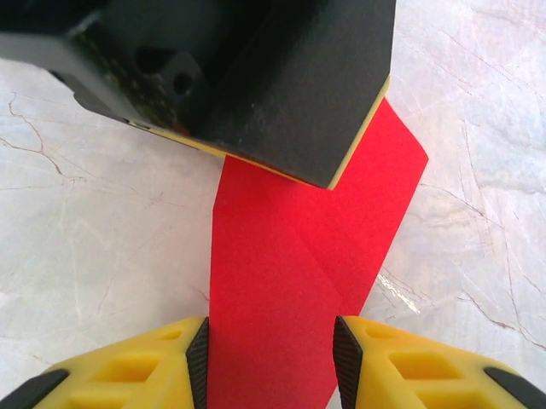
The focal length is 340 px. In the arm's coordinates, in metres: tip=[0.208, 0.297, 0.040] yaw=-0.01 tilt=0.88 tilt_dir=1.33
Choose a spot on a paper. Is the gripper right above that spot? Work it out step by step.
Paper: at (281, 273)
Where the gripper would land: (253, 334)
Error right in the picture ≈ 0.010 m
Error up in the picture ≈ 0.022 m
Picture right, in the arm's axes = (cos(yaw), sin(yaw)) = (cos(-0.01), sin(-0.01)) = (1.000, -0.010)
Picture up, in the arm's axes = (-sin(yaw), cos(yaw)) = (0.010, 1.000)
Move = error right × picture right + error up × picture up = 0.010 × (1.000, -0.010) + 0.022 × (0.010, 1.000) = (0.010, 0.022) m
Target = tip + move = (0.208, 0.297) + (0.010, 0.022) = (0.218, 0.319) m
Distance to move = √(0.010² + 0.022²) = 0.024 m
Lined up (within 0.02 m)? 0.024 ≥ 0.02, so no
